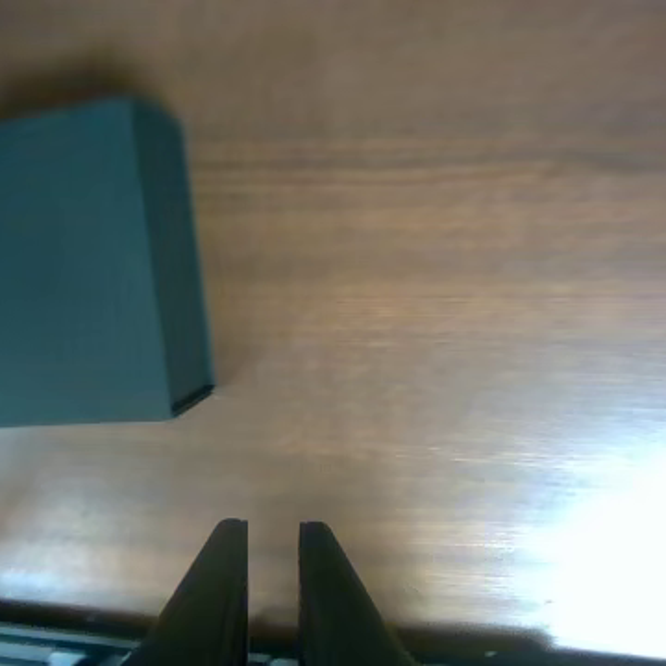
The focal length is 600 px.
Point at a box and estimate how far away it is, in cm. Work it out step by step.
Location: (21, 224)
Endpoints: (4, 122), (53, 422)
Size in pixels = sqrt((53 - 4)^2 + (422 - 122)^2) = 304 px
Real size ≈ 17.7 cm
Distance from the camera = focal length * real size / size in pixels = 600 * 17.7 / 304 = 34.9 cm
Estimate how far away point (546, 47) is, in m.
0.356
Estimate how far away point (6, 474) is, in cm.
47.3
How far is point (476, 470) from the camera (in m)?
0.396
